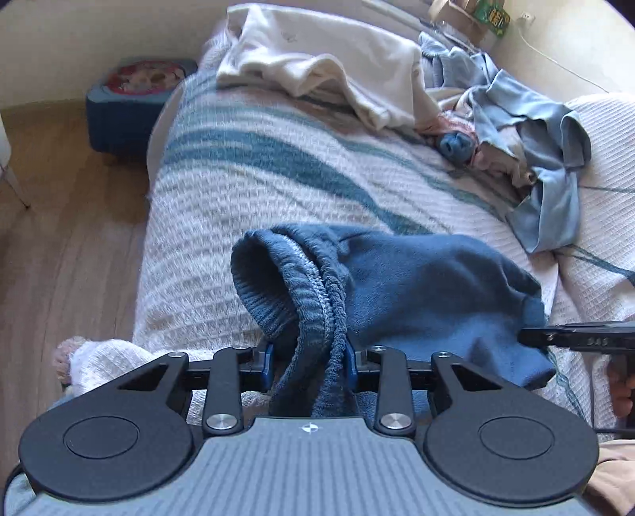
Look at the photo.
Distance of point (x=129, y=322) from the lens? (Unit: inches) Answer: 19.3 inches
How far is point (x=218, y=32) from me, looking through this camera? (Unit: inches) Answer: 16.4 inches
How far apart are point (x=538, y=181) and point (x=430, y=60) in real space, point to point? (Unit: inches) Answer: 12.4 inches
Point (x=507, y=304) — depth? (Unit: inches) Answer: 8.5 inches
